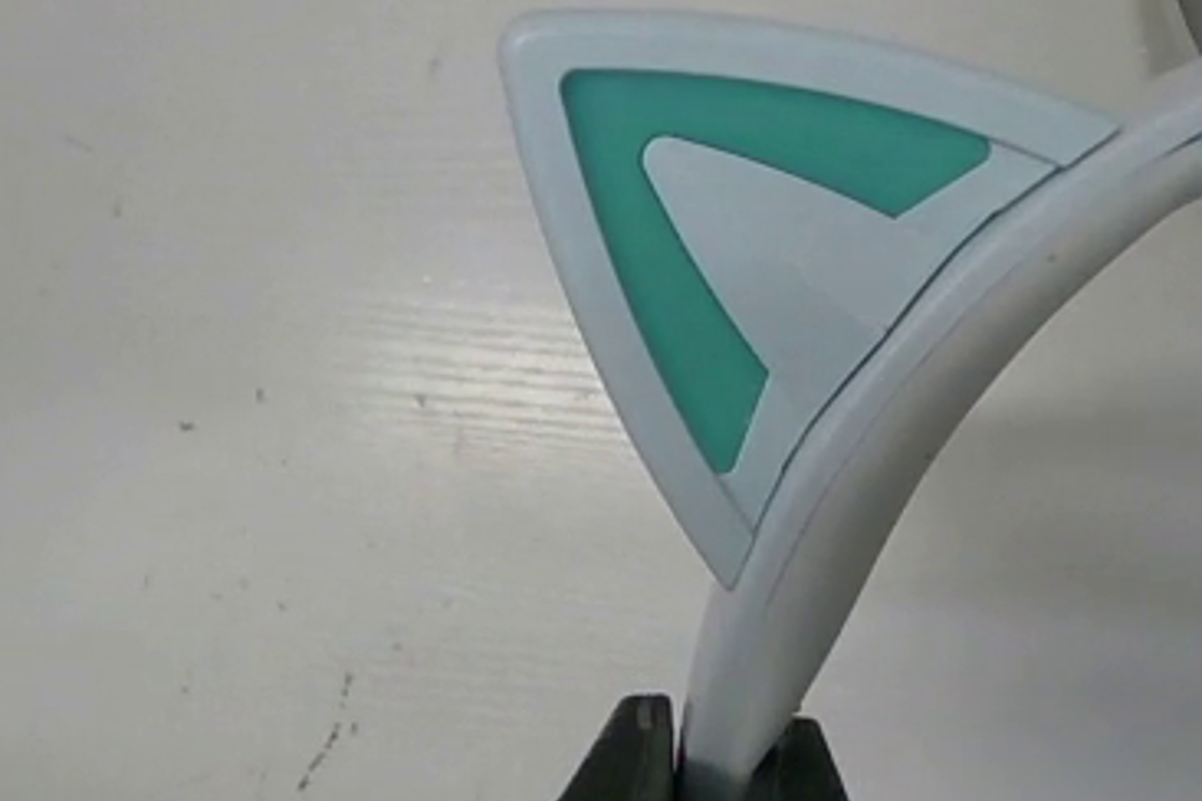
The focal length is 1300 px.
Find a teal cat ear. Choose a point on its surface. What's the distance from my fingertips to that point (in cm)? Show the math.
Where the fingertips would meet: pixel (725, 734), depth: about 14.9 cm
Teal cat ear: pixel (753, 192), depth: about 11.3 cm
Ahead = object depth - fingertip depth = 11.3 - 14.9 = -3.6 cm
Right of the fingertips: about 0.4 cm
Down from the fingertips: about -5.1 cm
Total distance = sqrt(ahead^2 + right^2 + down^2) = sqrt((-3.6)^2 + 0.4^2 + (-5.1)^2) = 6.3 cm
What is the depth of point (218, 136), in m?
0.382
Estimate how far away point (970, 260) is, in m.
0.111
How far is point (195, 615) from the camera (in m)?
0.394
